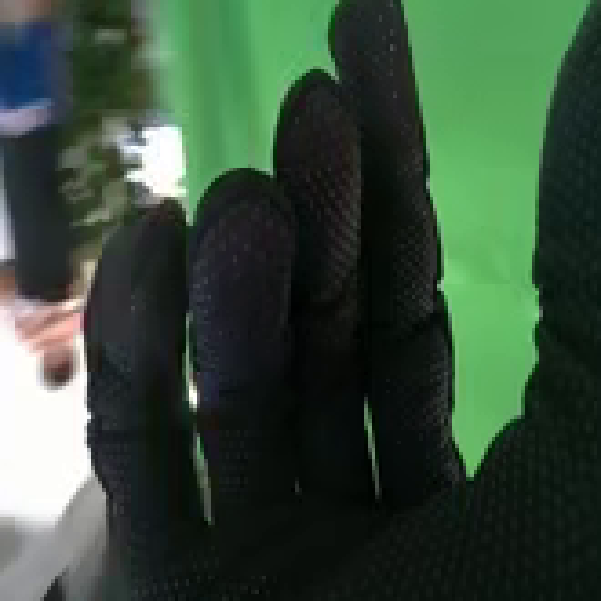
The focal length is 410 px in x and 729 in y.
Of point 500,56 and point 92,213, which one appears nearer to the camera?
point 500,56

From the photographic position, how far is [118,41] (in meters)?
2.692

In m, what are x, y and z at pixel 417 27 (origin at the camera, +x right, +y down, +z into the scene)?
(0.321, -0.424, 1.114)

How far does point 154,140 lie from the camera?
2958 millimetres

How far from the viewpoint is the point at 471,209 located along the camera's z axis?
3.797 ft

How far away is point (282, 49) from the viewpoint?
1.221 meters

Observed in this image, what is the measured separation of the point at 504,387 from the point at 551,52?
546mm

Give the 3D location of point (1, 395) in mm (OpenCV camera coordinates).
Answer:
(-1973, 351, 2752)

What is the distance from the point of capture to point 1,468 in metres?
2.852

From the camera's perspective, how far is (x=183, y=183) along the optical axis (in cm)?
133.3

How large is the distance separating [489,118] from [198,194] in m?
0.883

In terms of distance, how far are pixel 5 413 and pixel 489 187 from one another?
3048 millimetres

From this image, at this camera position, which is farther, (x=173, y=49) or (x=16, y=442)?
(x=16, y=442)

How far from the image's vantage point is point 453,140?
1138 mm

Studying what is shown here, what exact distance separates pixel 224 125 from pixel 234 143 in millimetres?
46

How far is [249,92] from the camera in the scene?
4.165 feet

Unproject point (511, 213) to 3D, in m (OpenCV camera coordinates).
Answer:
(0.585, -0.137, 1.119)

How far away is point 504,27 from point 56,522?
3.174m

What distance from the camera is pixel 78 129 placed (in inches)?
105.76

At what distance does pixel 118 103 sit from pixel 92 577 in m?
2.003
